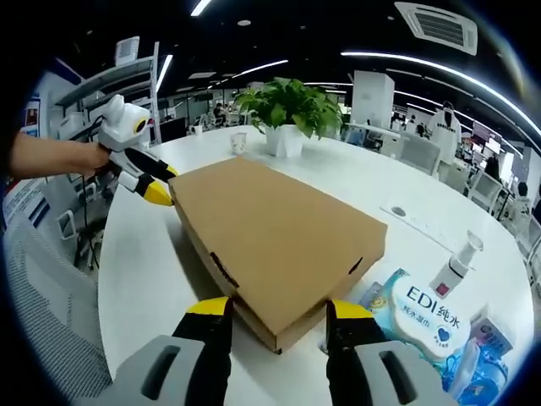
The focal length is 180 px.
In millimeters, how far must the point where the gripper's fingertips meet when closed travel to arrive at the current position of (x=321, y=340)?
84

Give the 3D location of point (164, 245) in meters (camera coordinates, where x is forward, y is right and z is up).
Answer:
(0.257, -0.195, -0.048)

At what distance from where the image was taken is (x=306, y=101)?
1.613ft

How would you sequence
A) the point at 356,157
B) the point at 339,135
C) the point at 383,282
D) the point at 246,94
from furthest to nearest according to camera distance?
the point at 339,135
the point at 356,157
the point at 246,94
the point at 383,282

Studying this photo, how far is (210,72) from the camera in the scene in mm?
4089

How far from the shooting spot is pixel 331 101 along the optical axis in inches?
20.17

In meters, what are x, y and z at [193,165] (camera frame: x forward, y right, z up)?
(0.594, -0.321, 0.195)

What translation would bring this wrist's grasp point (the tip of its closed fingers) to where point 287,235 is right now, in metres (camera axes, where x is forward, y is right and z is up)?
(0.015, -0.004, 0.041)

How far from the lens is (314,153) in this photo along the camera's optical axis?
2.350ft

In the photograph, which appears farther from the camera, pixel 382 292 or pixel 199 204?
pixel 199 204

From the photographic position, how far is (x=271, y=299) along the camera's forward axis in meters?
0.097

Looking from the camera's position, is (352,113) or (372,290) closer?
(372,290)

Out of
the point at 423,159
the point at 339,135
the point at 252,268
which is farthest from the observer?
the point at 339,135

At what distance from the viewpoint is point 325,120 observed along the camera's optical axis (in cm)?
52.1

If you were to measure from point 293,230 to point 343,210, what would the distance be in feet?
0.199

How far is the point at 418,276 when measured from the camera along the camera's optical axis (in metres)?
0.209

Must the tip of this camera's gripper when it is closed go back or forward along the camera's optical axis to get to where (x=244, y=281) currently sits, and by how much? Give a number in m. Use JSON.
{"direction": "back", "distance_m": 0.021}

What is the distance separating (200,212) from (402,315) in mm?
213

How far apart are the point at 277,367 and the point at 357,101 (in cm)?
570.6

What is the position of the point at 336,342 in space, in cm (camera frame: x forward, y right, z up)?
(6.5, 2.6, -5.8)

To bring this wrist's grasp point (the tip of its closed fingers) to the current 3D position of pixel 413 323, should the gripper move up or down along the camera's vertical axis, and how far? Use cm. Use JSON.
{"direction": "down", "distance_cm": 3.3}

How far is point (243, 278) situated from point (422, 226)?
40.9 centimetres

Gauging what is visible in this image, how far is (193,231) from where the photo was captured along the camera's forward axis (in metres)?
0.153

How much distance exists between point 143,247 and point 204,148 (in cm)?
71.1

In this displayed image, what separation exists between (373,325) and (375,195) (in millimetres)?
421

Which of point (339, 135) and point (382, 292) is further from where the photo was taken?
point (339, 135)

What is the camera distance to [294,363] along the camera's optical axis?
132 mm
